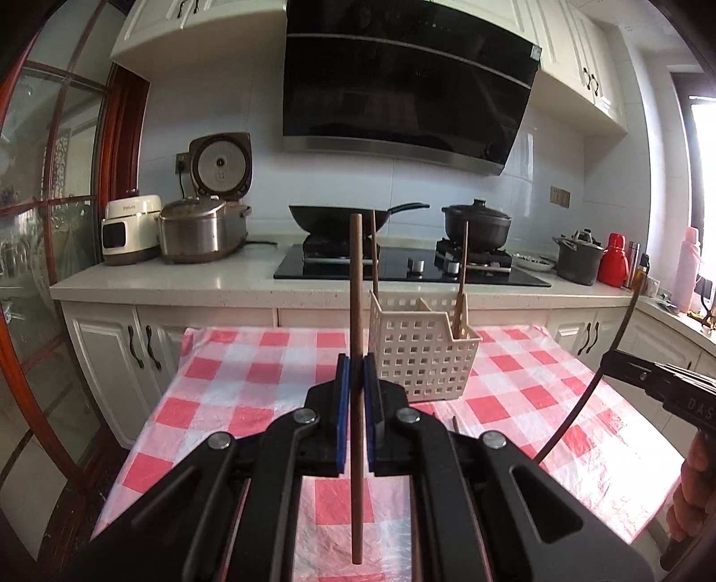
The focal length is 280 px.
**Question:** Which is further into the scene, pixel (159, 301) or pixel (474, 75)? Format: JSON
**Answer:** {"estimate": "pixel (474, 75)"}

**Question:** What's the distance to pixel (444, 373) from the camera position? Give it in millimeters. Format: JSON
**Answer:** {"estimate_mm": 358}

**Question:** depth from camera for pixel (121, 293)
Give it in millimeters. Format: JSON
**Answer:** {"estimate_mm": 488}

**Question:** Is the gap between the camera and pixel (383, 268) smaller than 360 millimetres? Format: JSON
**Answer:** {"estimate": false}

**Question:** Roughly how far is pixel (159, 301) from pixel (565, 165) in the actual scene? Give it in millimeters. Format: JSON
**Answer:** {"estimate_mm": 1871}

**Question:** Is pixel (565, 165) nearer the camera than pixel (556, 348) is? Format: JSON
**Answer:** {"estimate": false}

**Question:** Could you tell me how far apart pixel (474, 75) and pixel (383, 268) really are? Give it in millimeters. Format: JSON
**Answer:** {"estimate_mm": 777}

